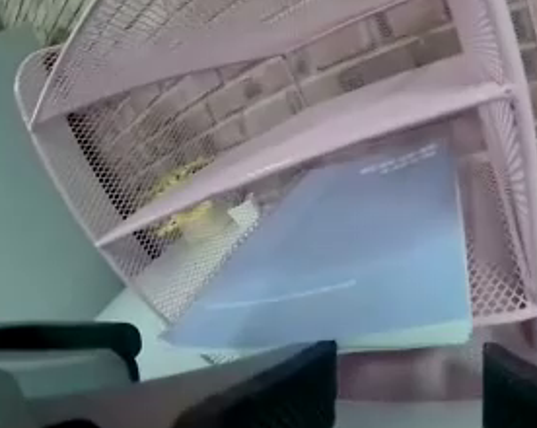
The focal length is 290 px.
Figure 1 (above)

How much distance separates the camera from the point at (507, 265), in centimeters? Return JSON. {"estimate_cm": 9.2}
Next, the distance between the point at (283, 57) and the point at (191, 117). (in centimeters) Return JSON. {"estimate_cm": 26.6}
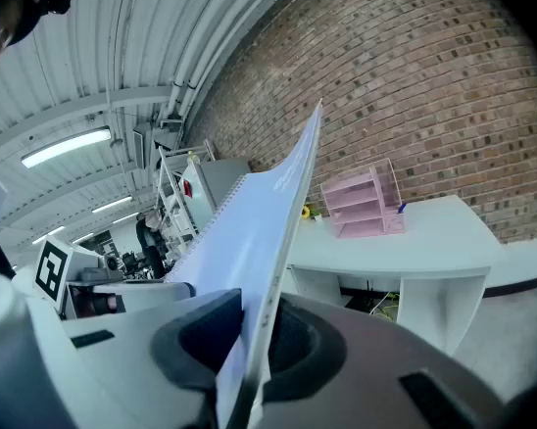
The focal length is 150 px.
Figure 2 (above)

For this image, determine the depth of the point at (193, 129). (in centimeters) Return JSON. {"estimate_cm": 188.8}
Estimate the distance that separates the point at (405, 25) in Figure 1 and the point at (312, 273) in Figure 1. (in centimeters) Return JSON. {"estimate_cm": 38.7}
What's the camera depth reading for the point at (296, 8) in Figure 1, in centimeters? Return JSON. {"estimate_cm": 41.6}
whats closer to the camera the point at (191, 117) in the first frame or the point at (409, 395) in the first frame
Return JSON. {"estimate": "point at (409, 395) in the first frame"}
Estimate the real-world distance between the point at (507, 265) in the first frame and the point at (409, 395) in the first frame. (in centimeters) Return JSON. {"estimate_cm": 11.2}
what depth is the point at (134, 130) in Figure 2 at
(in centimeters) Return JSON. {"estimate_cm": 144.9}
